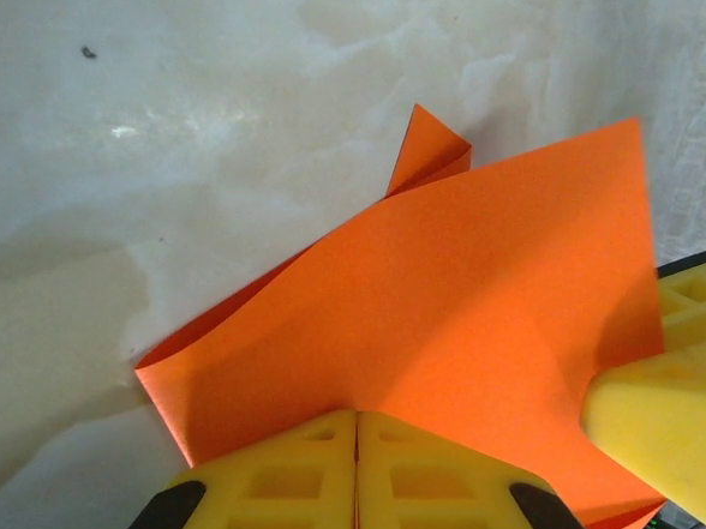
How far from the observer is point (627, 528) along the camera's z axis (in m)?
0.116

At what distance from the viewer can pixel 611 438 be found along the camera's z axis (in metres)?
0.095

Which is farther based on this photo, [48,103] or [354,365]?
[354,365]

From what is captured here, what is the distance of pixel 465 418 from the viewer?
0.098 metres

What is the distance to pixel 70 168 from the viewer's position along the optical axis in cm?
5.0

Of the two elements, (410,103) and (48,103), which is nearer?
(48,103)

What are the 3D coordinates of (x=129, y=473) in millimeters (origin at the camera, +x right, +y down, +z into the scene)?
(-30, 28, 64)

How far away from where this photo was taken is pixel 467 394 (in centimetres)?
9.7

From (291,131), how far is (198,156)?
1.5cm

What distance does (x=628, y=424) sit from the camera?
0.092 m

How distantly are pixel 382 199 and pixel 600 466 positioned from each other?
0.083 metres

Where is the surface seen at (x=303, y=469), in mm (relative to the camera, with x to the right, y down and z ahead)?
(-8, 31, 72)

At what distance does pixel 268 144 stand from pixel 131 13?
23 millimetres

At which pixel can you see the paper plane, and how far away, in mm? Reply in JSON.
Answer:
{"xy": [456, 319], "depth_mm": 92}

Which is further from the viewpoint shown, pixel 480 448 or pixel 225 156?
pixel 480 448

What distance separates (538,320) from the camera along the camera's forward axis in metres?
0.096

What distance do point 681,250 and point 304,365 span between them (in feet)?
0.959

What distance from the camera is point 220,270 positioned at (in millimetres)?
66
